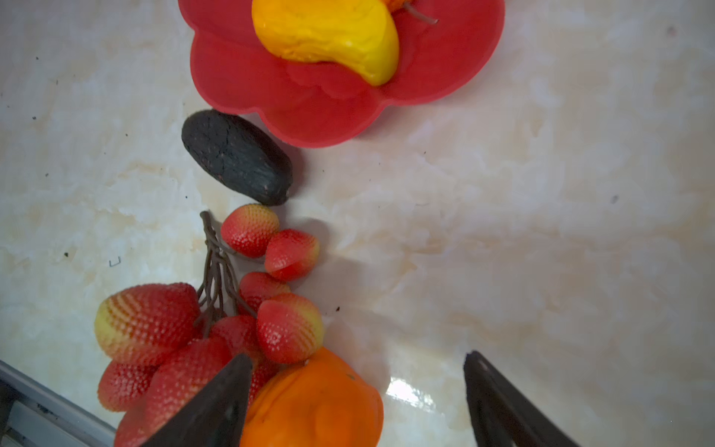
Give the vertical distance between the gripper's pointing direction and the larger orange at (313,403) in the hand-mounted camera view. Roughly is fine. The larger orange at (313,403) is 4 cm down.
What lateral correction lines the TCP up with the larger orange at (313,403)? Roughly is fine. Estimate: 2 cm to the left.
